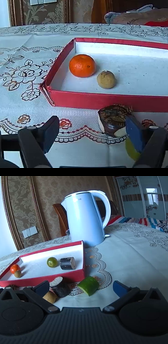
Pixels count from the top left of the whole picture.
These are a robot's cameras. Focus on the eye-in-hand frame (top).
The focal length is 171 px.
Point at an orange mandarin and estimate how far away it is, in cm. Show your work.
Location: (82, 65)
Edges: (69, 65), (96, 65)
Span in the image = 96 - 69 = 27 px
Physical span ≈ 4.6 cm
Depth = focal length × physical span / span in the image = 171 × 4.6 / 27 = 29.1 cm
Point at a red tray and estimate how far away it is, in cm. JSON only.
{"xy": [140, 102], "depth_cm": 21.0}
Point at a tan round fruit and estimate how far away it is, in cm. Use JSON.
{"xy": [105, 79], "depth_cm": 25.4}
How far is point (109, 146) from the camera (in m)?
0.177
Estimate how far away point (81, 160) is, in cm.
16.1
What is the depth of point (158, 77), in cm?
30.0
